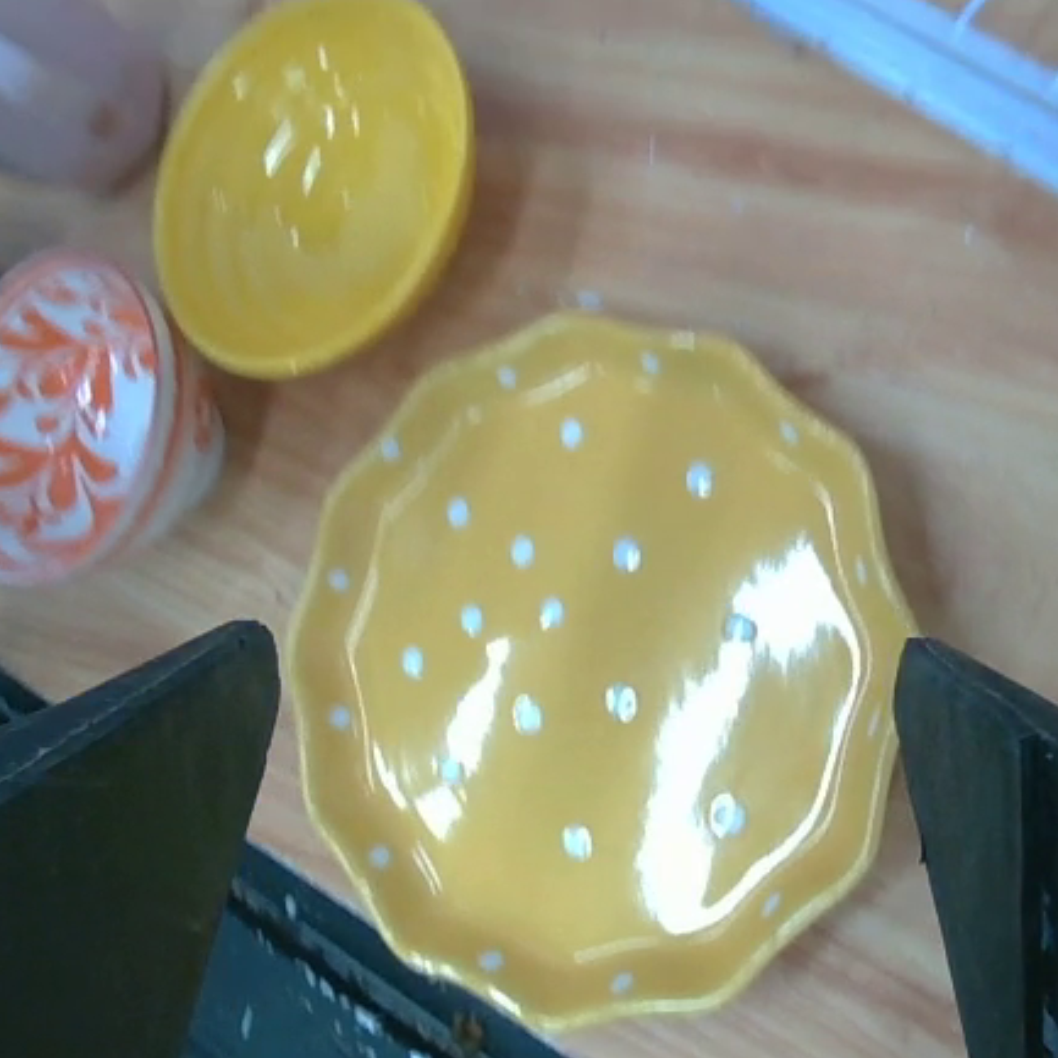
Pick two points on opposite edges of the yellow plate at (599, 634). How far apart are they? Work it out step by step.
Actual size ≈ 19.2 cm
Edge pixels: (539, 1028), (650, 333)
Size in the image = √((650 - 539)² + (1028 - 333)²) = 704 px
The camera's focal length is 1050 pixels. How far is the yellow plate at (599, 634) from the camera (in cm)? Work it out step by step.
Distance = focal length · actual size / size in the image = 1050 · 19.2 / 704 = 28.6 cm
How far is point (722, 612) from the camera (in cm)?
28.7
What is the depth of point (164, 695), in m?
0.115
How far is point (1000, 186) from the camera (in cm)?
28.0
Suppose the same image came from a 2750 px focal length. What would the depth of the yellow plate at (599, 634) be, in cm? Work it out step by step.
Distance = focal length · actual size / size in the image = 2750 · 19.2 / 704 = 75.0 cm
